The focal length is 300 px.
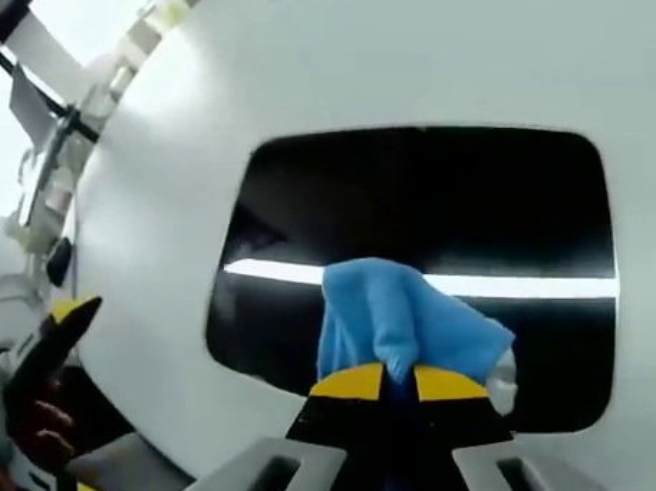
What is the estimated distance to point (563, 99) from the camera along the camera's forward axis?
0.129 metres

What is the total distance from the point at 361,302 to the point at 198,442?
167mm

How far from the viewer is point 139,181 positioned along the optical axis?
0.305 meters

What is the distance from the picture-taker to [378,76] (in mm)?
195

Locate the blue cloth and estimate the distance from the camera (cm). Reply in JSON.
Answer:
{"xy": [389, 319], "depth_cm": 11.3}

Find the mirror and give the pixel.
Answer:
[454,203]

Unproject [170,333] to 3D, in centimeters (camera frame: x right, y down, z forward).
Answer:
(-12.5, 6.8, 20.6)

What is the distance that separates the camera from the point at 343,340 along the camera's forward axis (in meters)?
0.124

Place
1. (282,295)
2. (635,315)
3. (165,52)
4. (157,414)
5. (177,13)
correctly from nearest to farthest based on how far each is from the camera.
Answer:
(635,315) < (282,295) < (157,414) < (165,52) < (177,13)

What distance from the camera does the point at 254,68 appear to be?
27.4cm

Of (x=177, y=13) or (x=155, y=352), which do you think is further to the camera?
(x=177, y=13)

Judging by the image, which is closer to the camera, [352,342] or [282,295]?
[352,342]

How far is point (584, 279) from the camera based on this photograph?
9.9 cm

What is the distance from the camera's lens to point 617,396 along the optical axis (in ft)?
0.254

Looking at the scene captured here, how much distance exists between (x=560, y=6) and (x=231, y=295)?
365mm

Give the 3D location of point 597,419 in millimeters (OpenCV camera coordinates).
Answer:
(112, 82, 76)

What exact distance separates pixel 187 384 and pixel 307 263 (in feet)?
0.429

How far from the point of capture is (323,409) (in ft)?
0.262

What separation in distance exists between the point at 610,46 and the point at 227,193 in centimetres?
33.2
